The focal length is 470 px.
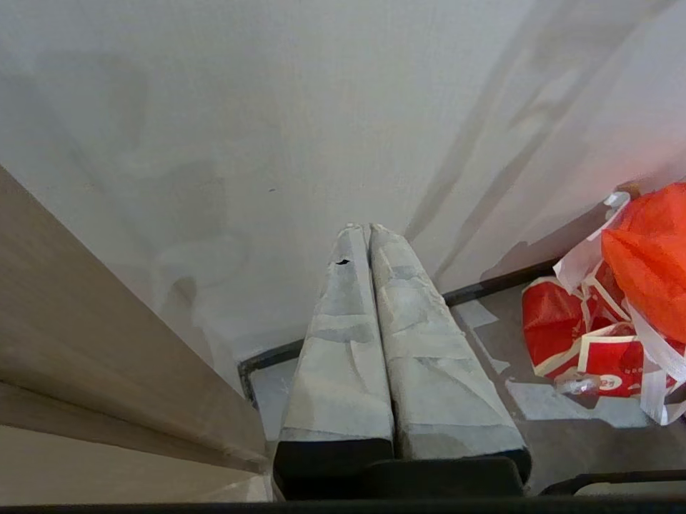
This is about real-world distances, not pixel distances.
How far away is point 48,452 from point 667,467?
2.612 feet

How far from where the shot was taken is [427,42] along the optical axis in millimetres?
283

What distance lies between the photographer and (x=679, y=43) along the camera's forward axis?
37.3 centimetres

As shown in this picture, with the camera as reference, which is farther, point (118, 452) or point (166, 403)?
point (166, 403)

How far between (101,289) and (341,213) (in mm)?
234

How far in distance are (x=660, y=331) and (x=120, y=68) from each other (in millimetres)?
571

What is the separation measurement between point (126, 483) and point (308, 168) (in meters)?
0.242

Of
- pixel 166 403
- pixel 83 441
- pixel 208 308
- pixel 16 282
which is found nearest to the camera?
pixel 16 282

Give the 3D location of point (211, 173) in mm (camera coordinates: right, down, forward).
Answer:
(-90, -57, 316)

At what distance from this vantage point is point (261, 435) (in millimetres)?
645

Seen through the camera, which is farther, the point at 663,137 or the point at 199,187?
the point at 663,137

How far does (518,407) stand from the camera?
71.0cm

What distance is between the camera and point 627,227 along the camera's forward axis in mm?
547

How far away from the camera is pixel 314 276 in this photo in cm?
51.9

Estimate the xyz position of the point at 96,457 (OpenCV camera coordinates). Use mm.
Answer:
(-120, 97, 219)

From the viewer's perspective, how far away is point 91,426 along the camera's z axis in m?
0.208

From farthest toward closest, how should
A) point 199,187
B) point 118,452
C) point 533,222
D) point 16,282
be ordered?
1. point 533,222
2. point 199,187
3. point 118,452
4. point 16,282

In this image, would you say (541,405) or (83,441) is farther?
(541,405)

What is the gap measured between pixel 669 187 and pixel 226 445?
566mm

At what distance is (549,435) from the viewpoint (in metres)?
0.686

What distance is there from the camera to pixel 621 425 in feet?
2.287

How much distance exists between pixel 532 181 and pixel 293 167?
282mm

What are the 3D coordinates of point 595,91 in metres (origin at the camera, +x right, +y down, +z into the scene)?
(0.207, -0.136, 0.390)
